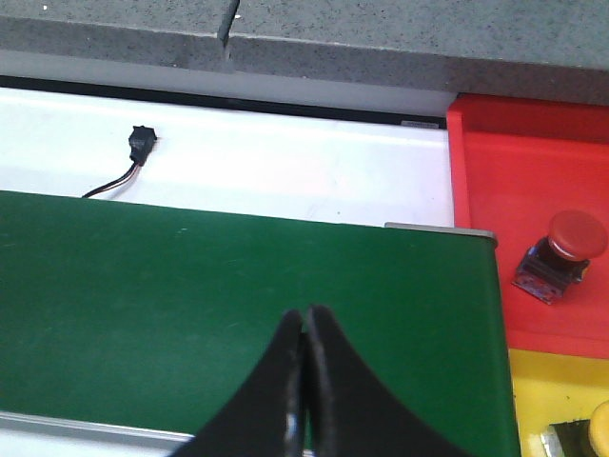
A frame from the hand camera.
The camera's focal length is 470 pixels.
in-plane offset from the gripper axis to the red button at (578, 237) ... Right 18 cm; down 5 cm.
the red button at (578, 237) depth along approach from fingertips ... 20 cm.
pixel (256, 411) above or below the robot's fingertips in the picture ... Below.
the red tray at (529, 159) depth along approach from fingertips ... 36 cm.
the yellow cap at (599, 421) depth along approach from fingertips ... 11 cm.
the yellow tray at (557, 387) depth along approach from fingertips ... 18 cm.
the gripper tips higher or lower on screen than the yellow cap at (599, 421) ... Higher.
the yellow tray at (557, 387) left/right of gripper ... Right.
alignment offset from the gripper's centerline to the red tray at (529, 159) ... Right 22 cm; down 4 cm.
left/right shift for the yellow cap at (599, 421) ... Right 16 cm.
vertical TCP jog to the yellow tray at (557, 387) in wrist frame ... Down 16 cm.
